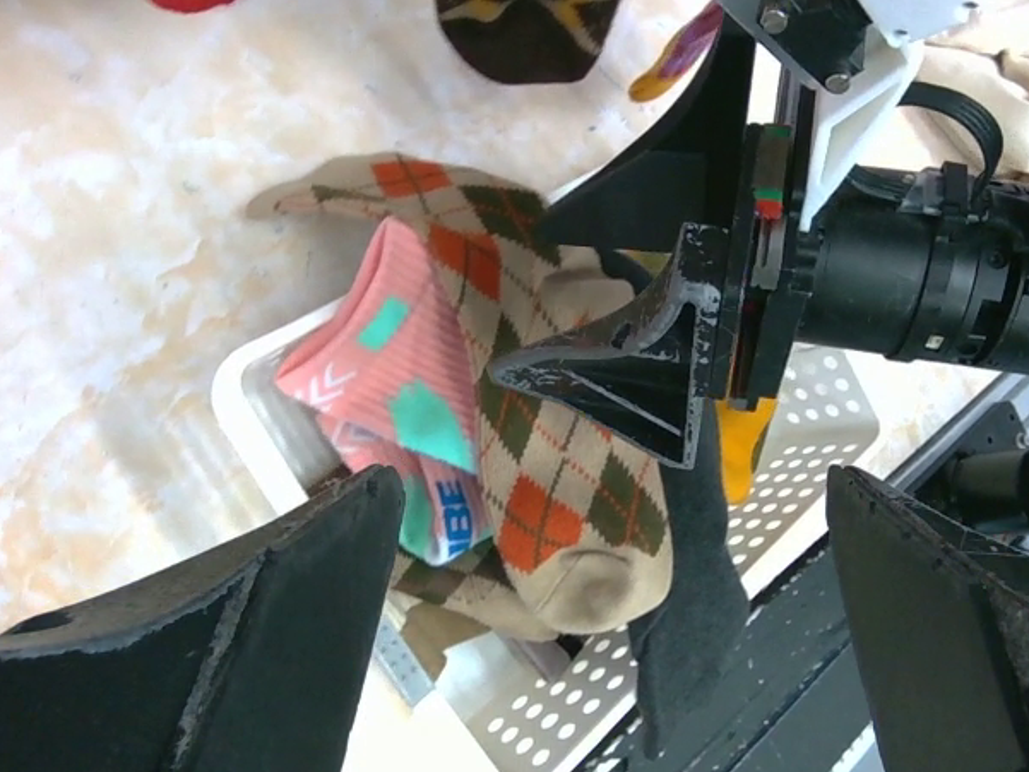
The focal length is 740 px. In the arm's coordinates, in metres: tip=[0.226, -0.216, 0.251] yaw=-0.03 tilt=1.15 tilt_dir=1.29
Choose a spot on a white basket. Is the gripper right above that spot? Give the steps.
White basket: pixel (541, 724)
Spot straight below the gripper: (371, 517)
Error right in the image ≈ 0.070 m
Error up in the image ≈ -0.091 m
Image right, in the arm's axes = (cos(yaw), sin(yaw)) = (cos(-0.03), sin(-0.03)) = (1.000, -0.030)
Image up, in the arm's axes = (-sin(yaw), cos(yaw)) = (0.030, 1.000)
Move = error right * image right + error up * image up = 0.070 * (1.000, -0.030) + (-0.091) * (0.030, 1.000) = (0.067, -0.093) m
Goal = tip + move = (0.226, -0.216) + (0.067, -0.093) = (0.293, -0.309) m
Length of the move = sqrt(0.067^2 + (-0.093)^2) = 0.115 m
Lined up (within 0.02 m)? 0.115 >= 0.02, so no
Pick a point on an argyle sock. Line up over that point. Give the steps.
Argyle sock: pixel (571, 481)
Spot straight below the gripper: (371, 517)
Error right in the image ≈ 0.060 m
Error up in the image ≈ 0.013 m
Image right, in the arm's axes = (cos(yaw), sin(yaw)) = (cos(-0.03), sin(-0.03)) = (1.000, -0.030)
Image up, in the arm's axes = (-sin(yaw), cos(yaw)) = (0.030, 1.000)
Move = error right * image right + error up * image up = 0.060 * (1.000, -0.030) + 0.013 * (0.030, 1.000) = (0.060, 0.011) m
Goal = tip + move = (0.226, -0.216) + (0.060, 0.011) = (0.286, -0.205) m
Length of the move = sqrt(0.060^2 + 0.011^2) = 0.061 m
Already lined up (within 0.02 m)? 0.061 >= 0.02, so no
